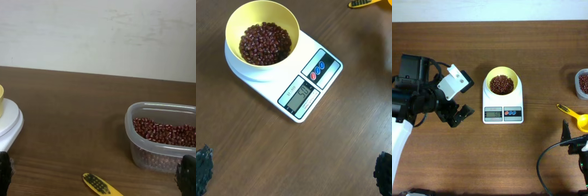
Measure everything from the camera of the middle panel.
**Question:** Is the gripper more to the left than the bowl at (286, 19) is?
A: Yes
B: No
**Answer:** B: No

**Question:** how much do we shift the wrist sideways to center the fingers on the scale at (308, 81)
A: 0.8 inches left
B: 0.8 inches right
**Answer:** B: 0.8 inches right

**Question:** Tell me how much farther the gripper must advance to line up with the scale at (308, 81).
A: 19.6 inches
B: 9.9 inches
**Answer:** B: 9.9 inches

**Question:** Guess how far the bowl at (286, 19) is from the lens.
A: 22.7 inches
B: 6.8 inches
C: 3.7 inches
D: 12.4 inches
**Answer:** D: 12.4 inches

